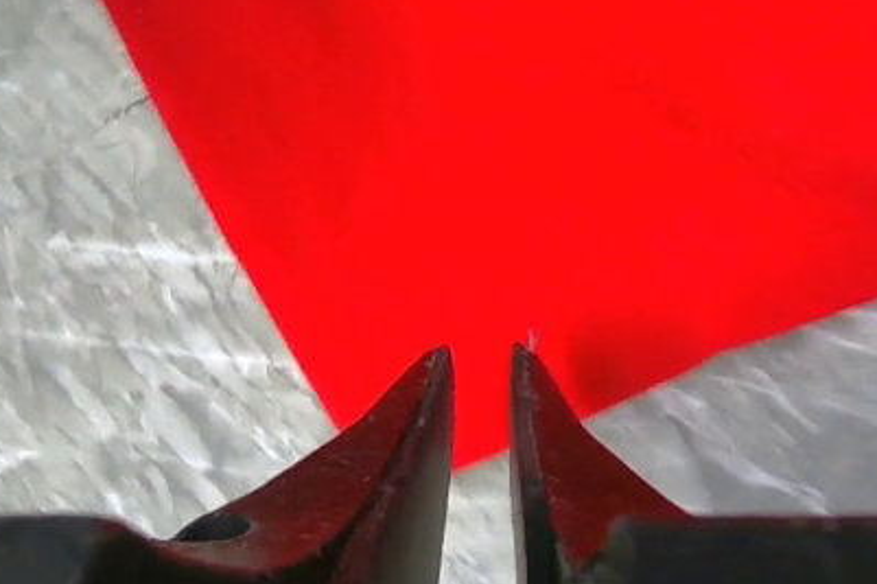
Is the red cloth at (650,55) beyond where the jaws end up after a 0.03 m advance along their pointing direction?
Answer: Yes
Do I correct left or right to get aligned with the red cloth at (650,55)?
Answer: right
